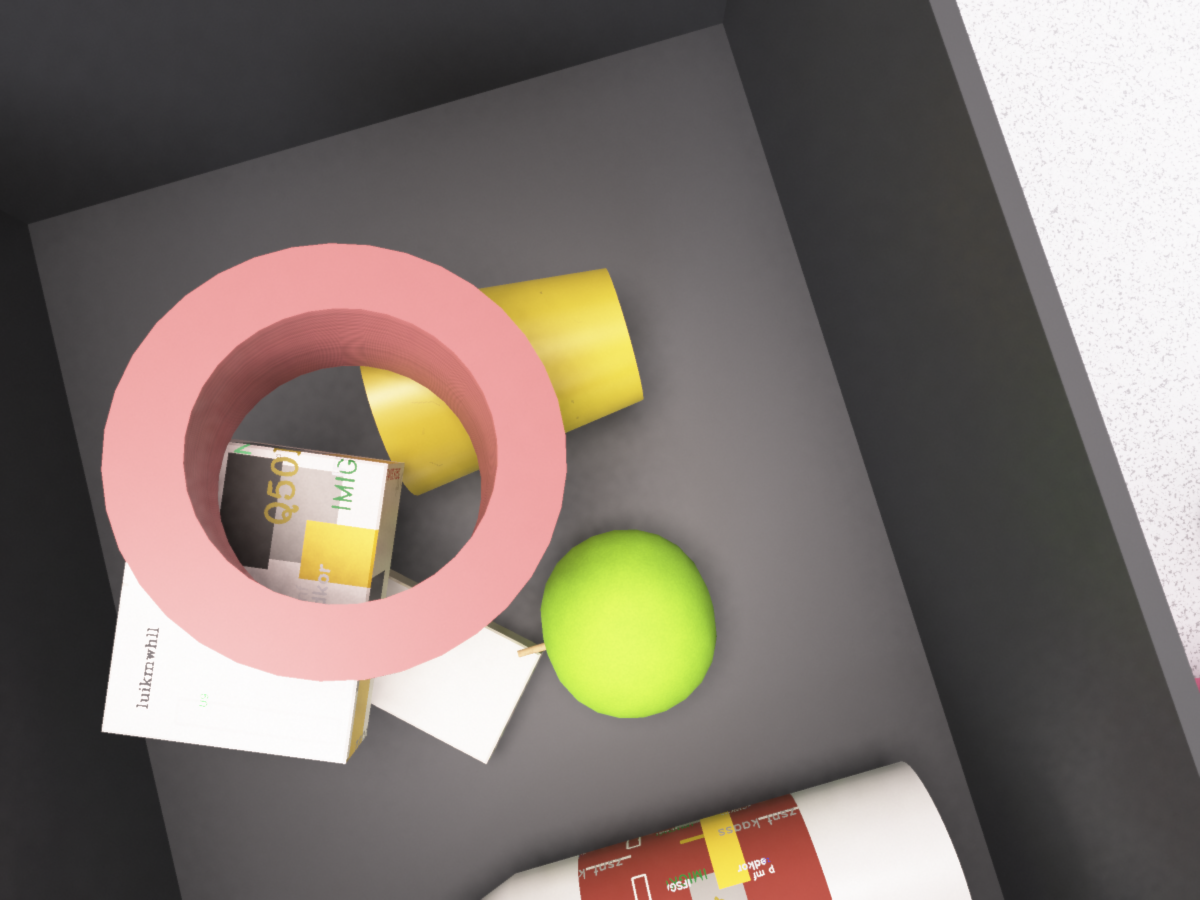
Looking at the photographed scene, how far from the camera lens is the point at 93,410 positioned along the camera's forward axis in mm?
372

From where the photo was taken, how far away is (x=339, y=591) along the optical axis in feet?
0.917

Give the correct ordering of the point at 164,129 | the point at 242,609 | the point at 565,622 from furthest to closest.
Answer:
the point at 164,129, the point at 565,622, the point at 242,609

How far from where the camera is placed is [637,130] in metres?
0.378

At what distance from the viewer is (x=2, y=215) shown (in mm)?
365

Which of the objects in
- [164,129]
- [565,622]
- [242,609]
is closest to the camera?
[242,609]

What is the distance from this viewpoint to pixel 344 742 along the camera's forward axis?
27.9 cm

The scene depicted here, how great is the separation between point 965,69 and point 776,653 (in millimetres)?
219

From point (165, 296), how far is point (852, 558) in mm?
285

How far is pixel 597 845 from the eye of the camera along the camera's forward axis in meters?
0.350

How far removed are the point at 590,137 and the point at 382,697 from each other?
0.746 feet

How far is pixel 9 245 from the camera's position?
36.4 centimetres

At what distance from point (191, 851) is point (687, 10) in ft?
1.204

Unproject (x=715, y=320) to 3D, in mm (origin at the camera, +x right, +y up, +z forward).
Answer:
(45, 50, 369)

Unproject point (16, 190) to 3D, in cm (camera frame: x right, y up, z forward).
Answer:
(-21.7, 9.6, 35.5)

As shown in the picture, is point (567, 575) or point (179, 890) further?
point (179, 890)

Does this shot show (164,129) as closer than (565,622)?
No

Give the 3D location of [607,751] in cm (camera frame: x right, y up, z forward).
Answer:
(0.3, -11.2, 35.3)

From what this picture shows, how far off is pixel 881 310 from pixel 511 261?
0.489 feet

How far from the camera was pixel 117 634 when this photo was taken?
0.912 ft

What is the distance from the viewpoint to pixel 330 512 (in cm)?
27.9

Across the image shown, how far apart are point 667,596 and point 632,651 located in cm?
2.0
